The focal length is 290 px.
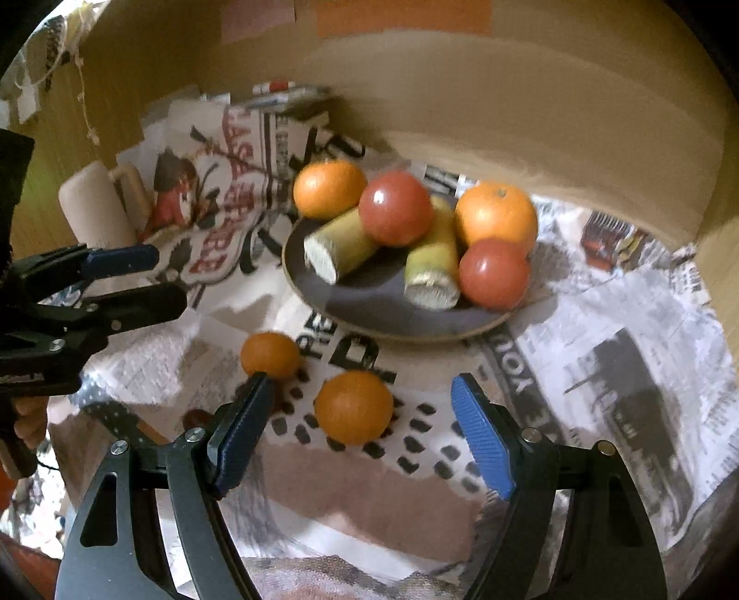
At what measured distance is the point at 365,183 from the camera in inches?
8.52

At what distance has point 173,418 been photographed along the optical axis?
13.4cm

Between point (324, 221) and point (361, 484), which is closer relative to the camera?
point (361, 484)

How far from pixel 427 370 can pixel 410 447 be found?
0.153ft

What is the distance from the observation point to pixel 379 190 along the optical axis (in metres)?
0.164

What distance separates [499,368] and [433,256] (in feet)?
0.259

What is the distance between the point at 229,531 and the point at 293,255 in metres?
0.184

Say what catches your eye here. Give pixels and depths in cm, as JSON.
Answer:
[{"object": "dark plate", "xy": [393, 332], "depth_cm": 15.5}]

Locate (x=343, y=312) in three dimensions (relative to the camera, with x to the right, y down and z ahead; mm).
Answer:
(-11, 4, 169)

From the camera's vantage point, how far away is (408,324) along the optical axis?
0.164 metres

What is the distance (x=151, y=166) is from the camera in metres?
0.275

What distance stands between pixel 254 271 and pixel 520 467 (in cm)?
22.6

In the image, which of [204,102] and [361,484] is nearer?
[361,484]

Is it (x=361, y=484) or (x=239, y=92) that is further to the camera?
(x=239, y=92)

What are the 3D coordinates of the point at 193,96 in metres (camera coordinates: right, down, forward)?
(-0.286, -0.356, 0.321)

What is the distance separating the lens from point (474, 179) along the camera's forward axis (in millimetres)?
291

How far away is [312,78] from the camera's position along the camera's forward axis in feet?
0.898

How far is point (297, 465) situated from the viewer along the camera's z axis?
122 mm
